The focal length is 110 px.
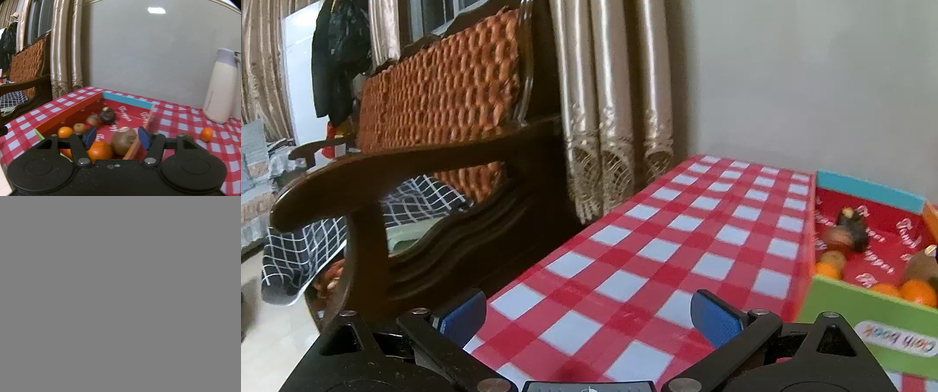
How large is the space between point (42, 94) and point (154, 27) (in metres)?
0.780

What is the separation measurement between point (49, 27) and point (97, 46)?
3.821ft

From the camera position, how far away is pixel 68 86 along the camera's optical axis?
60.6 centimetres

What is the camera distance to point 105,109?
297 mm

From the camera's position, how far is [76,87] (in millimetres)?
621

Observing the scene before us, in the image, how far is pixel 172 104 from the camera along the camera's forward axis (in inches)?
16.68

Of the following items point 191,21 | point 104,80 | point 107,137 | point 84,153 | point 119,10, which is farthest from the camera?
point 104,80

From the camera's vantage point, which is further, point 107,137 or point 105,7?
point 105,7

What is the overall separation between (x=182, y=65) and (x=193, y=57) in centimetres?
6.7

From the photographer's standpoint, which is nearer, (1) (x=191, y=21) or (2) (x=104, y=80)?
(1) (x=191, y=21)

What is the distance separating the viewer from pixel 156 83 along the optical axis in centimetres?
48.9

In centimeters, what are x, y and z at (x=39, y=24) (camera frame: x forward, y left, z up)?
(89.8, 98.2, 98.6)

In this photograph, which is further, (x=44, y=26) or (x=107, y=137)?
(x=44, y=26)

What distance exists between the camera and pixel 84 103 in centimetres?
28.8

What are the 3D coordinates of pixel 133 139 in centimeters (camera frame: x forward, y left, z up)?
(17.9, -2.7, -6.1)

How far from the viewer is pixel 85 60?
0.637 metres

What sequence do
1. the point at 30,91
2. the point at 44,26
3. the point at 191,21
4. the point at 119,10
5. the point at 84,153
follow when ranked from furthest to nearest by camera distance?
the point at 44,26 → the point at 30,91 → the point at 119,10 → the point at 191,21 → the point at 84,153

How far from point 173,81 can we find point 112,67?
1.035 feet

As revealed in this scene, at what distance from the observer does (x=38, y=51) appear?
0.614m

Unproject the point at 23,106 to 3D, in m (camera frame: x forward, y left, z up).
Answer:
(0.553, 0.624, -0.029)

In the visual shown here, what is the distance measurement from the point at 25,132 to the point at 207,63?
0.689m

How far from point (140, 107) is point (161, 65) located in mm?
258

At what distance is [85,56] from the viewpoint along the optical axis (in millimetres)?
625
